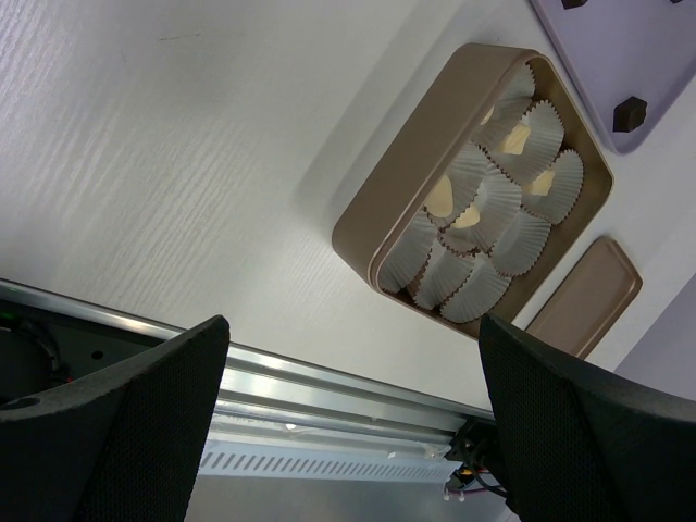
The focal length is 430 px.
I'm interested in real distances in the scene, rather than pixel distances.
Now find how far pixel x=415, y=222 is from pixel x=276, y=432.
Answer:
0.227 m
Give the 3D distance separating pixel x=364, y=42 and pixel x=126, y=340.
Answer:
0.238 m
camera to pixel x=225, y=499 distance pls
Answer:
0.395 m
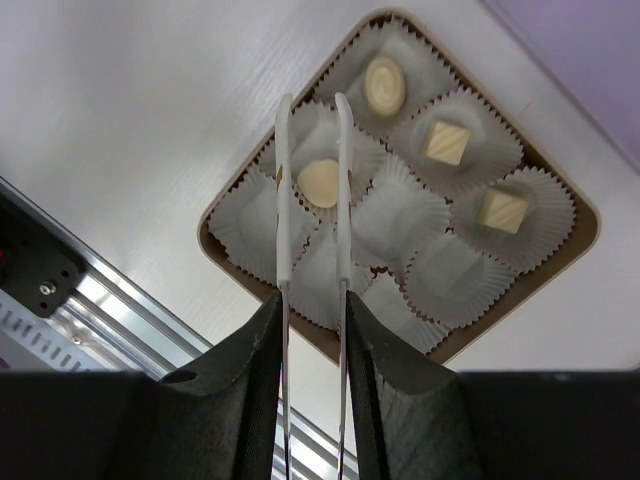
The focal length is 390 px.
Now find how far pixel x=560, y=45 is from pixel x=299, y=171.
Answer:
0.186 m
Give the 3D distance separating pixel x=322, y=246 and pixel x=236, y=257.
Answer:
0.061 m
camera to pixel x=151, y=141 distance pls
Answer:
0.292 m
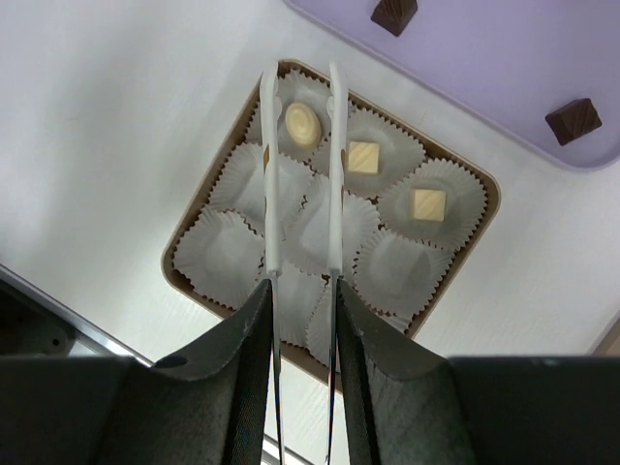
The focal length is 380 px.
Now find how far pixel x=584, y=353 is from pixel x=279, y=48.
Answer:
0.351 m
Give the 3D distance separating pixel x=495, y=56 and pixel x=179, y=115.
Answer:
0.261 m
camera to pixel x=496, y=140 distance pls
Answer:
0.298 m
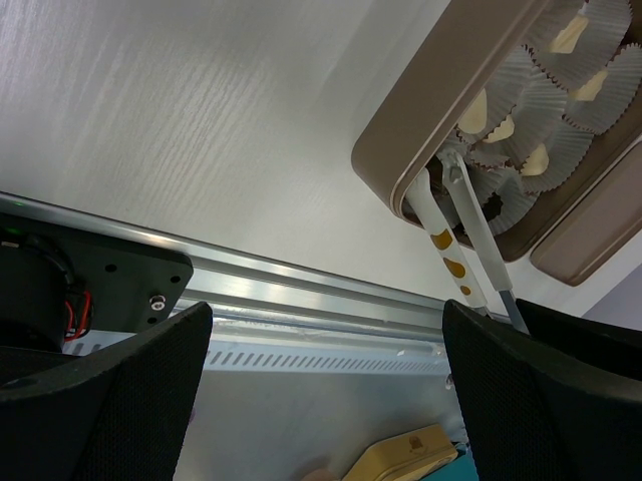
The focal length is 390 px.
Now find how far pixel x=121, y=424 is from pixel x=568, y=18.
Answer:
0.300 m
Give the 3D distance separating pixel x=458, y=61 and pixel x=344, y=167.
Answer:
0.100 m
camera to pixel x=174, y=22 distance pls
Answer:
0.182 m
